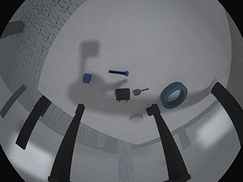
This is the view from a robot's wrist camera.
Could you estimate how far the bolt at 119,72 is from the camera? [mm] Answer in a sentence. The camera sees the bolt at 119,72 at a depth of 200 mm.
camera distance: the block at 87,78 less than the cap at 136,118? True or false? True
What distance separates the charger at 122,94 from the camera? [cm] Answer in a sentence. Measured from the camera, the charger at 122,94 is 22.3 cm away.
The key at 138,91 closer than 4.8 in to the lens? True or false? False
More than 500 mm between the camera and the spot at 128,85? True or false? False
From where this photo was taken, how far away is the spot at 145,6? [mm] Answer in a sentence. From the viewpoint of this photo, the spot at 145,6 is 106 mm away.
